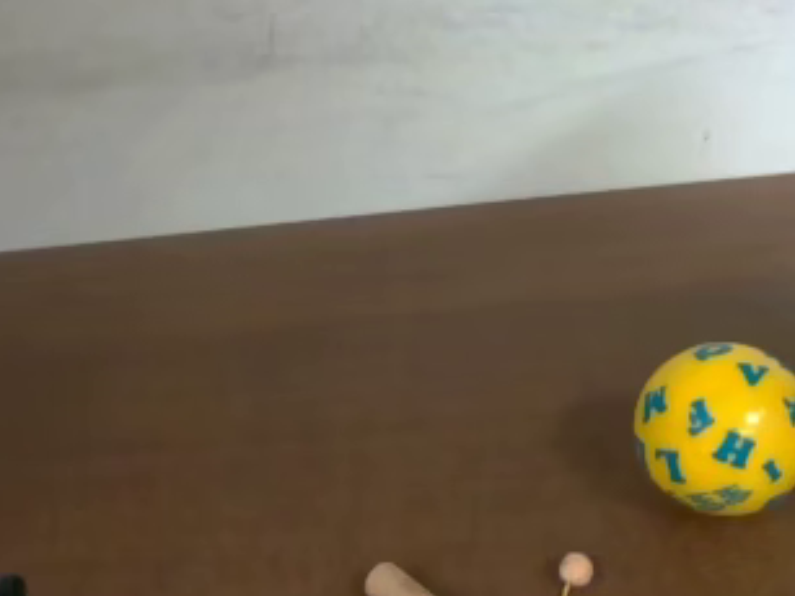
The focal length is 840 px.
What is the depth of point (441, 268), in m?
0.538
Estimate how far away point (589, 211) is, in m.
0.585
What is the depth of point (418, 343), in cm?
46.5
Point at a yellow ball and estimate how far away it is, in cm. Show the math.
Pixel: (721, 421)
Edges: (725, 343), (725, 514)
Apparent size = 514 − 343 = 171 px
Real size ≈ 6.3 cm
Depth = focal length × real size / apparent size = 840 × 6.3 / 171 = 30.9 cm
